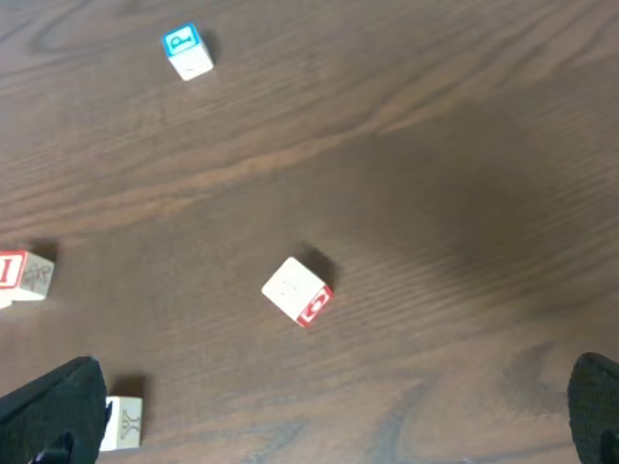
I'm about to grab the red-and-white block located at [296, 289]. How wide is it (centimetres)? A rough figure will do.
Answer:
The red-and-white block located at [296, 289]: about 4 centimetres.
